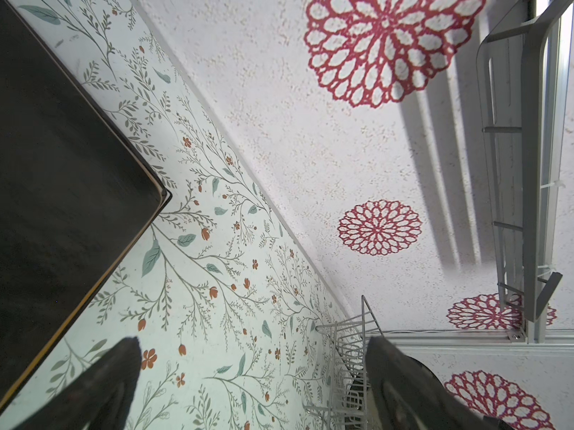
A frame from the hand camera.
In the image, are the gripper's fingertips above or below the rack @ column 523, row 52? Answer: Below.
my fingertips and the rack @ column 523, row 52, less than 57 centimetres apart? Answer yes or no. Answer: Yes.
